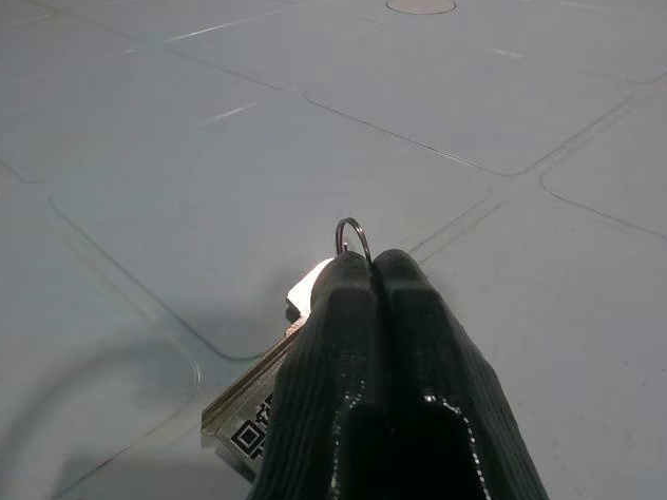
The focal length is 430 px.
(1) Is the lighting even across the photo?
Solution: No, the surface is softly lit, but the gripper fingers are very dark and there are some bright glints.
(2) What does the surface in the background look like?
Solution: Pale grey and smooth, with thin curved and straight lines
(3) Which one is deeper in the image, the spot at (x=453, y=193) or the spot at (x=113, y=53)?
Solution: Measured from the camera, the farther of the spot at (x=113, y=53) and the spot at (x=453, y=193) is the spot at (x=113, y=53).
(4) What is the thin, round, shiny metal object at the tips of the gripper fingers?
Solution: A metal ring
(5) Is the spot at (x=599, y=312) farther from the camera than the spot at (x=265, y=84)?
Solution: Nope.
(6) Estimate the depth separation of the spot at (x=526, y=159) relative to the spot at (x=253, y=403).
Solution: The front-to-back separation from the spot at (x=253, y=403) back to the spot at (x=526, y=159) is 65 mm.
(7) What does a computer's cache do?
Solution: It keeps recently or often used data close at hand so it can be reached more quickly.
